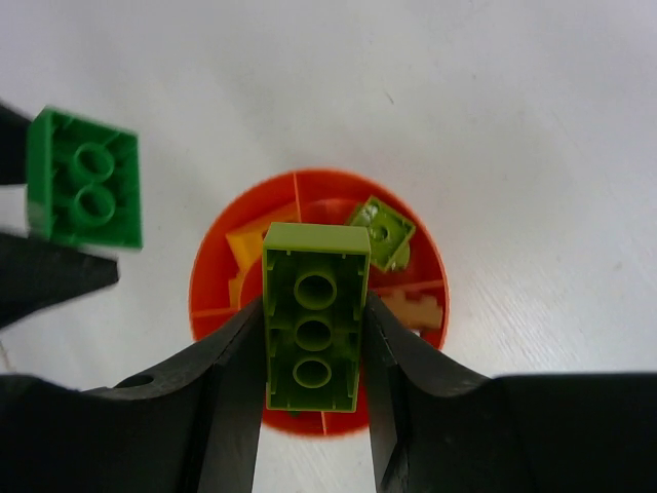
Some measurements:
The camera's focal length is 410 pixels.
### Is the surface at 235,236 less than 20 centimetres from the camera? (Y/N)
N

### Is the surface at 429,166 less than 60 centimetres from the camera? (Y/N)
Y

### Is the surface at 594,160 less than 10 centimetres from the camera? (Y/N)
N

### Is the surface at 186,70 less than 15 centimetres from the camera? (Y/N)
N

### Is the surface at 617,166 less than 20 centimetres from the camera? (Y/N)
N

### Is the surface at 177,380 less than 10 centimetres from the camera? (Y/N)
Y

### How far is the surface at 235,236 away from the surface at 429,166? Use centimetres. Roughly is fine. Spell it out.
Sixteen centimetres

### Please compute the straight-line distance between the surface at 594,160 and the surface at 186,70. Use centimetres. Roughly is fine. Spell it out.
Thirty-four centimetres

